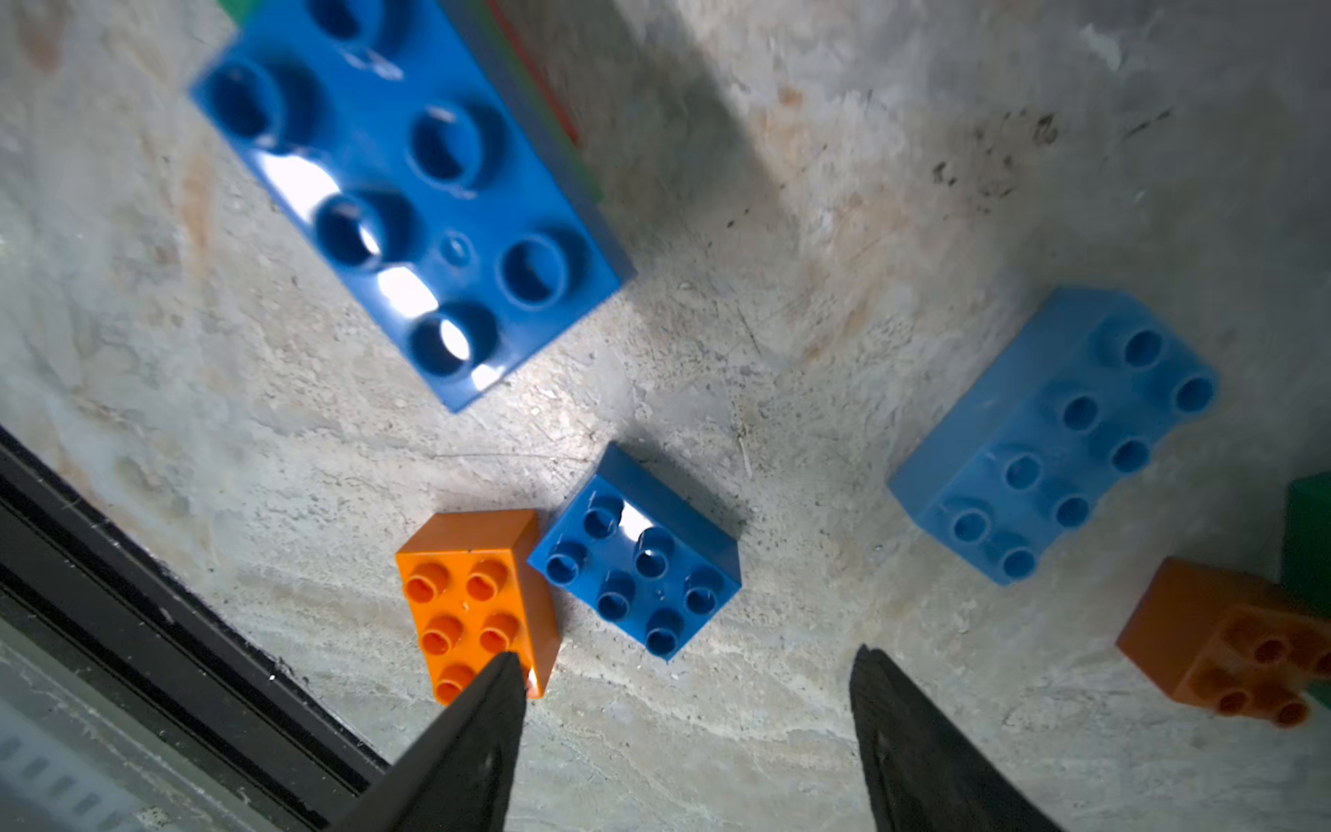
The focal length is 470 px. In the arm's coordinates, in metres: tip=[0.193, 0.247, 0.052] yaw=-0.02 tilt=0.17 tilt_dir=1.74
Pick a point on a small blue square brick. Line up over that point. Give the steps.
Small blue square brick: pixel (638, 568)
Going straight down, the gripper lands at: (680, 583)
Error right in the image ≈ -0.011 m
Error up in the image ≈ 0.006 m
Image right, in the arm's axes = (cos(yaw), sin(yaw)) = (cos(-0.02), sin(-0.02)) = (1.000, -0.020)
Image up, in the arm's axes = (-sin(yaw), cos(yaw)) = (0.020, 1.000)
Move = error right · image right + error up · image up = -0.011 · (1.000, -0.020) + 0.006 · (0.020, 1.000) = (-0.011, 0.006) m
New position = tip + move = (0.193, 0.247) + (-0.011, 0.006) = (0.182, 0.253) m
Length of the move = √((-0.011)² + 0.006²) = 0.013 m
Already lined up (within 0.02 m)? 0.013 < 0.02, so yes
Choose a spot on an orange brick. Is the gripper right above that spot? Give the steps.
Orange brick: pixel (480, 599)
Going straight down, the gripper lands at: (680, 583)
Error right in the image ≈ -0.052 m
Error up in the image ≈ -0.004 m
Image right, in the arm's axes = (cos(yaw), sin(yaw)) = (cos(-0.02), sin(-0.02)) = (1.000, -0.020)
Image up, in the arm's axes = (-sin(yaw), cos(yaw)) = (0.020, 1.000)
Move = error right · image right + error up · image up = -0.052 · (1.000, -0.020) + (-0.004) · (0.020, 1.000) = (-0.052, -0.003) m
New position = tip + move = (0.193, 0.247) + (-0.052, -0.003) = (0.141, 0.244) m
Length of the move = √((-0.052)² + (-0.003)²) = 0.052 m
Lined up (within 0.02 m)? 0.052 ≥ 0.02, so no
